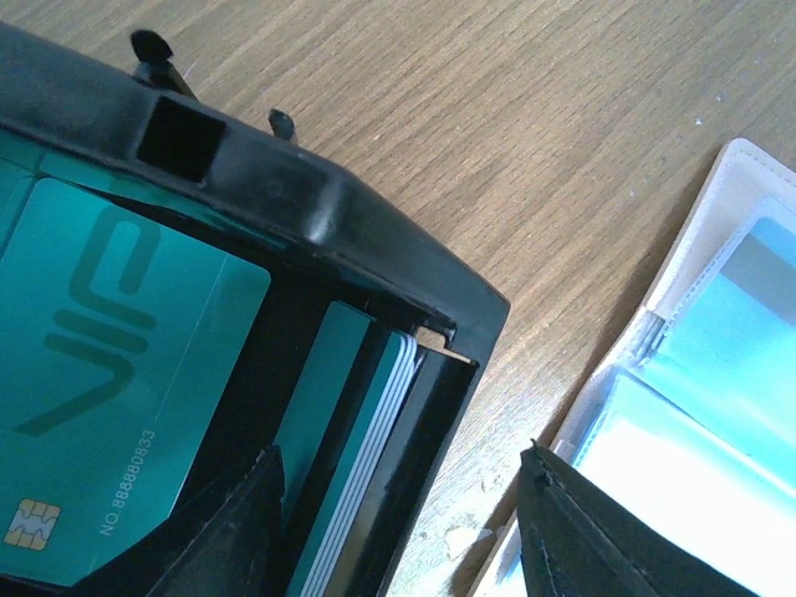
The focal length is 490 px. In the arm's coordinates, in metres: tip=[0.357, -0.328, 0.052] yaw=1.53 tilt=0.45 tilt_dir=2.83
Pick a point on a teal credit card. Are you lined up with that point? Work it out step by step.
Teal credit card: pixel (128, 316)
Spot straight below the gripper: (400, 478)
Error right in the picture ≈ -0.059 m
Error up in the picture ≈ 0.032 m
Picture right, in the arm's axes = (cos(yaw), sin(yaw)) = (cos(1.53), sin(1.53)) = (0.041, 0.999)
Picture up, in the arm's axes = (-sin(yaw), cos(yaw)) = (-0.999, 0.041)
Move = error right * picture right + error up * picture up = -0.059 * (0.041, 0.999) + 0.032 * (-0.999, 0.041) = (-0.034, -0.058) m
Goal = tip + move = (0.357, -0.328) + (-0.034, -0.058) = (0.323, -0.386) m
Distance to move = sqrt((-0.034)^2 + (-0.058)^2) = 0.067 m
Lined up (within 0.02 m)? 0.067 >= 0.02, so no
